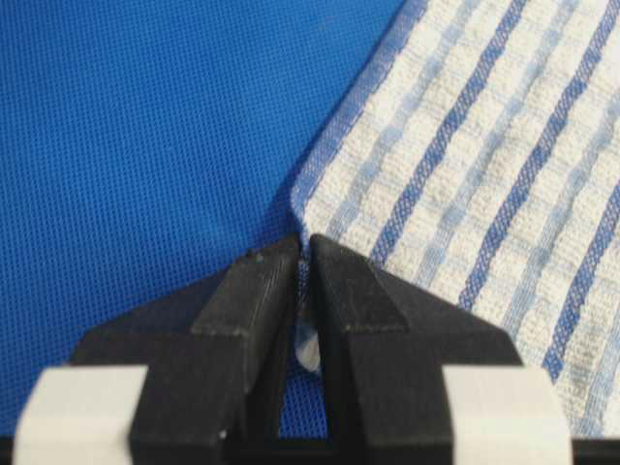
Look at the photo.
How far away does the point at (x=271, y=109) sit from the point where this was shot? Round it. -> 18 cm, roughly.
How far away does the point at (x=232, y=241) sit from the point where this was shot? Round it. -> 17 cm, roughly.
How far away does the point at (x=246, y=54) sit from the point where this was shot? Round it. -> 18 cm, roughly.
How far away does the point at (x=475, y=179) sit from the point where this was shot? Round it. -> 17 cm, roughly.
